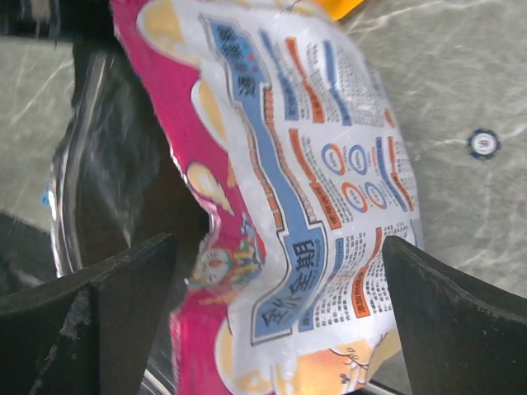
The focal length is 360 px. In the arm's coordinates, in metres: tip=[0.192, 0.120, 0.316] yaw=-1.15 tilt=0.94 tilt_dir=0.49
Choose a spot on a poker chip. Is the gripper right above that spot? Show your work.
Poker chip: pixel (482, 142)
Going straight down, the gripper lands at: (313, 226)
Gap right in the image ≈ 0.213 m
Gap up in the image ≈ 0.105 m
Image right, in the arm's axes = (cos(yaw), sin(yaw)) = (cos(-1.15), sin(-1.15)) = (0.408, -0.913)
Image up, in the arm's axes = (-sin(yaw), cos(yaw)) = (0.913, 0.408)
Move = gap right × image right + gap up × image up = 0.213 × (0.408, -0.913) + 0.105 × (0.913, 0.408) = (0.183, -0.152) m
New position = tip + move = (0.192, 0.120) + (0.183, -0.152) = (0.375, -0.032) m
Length of the move = √(0.183² + (-0.152)²) = 0.238 m
Lined up (within 0.02 m)? 0.238 ≥ 0.02, so no
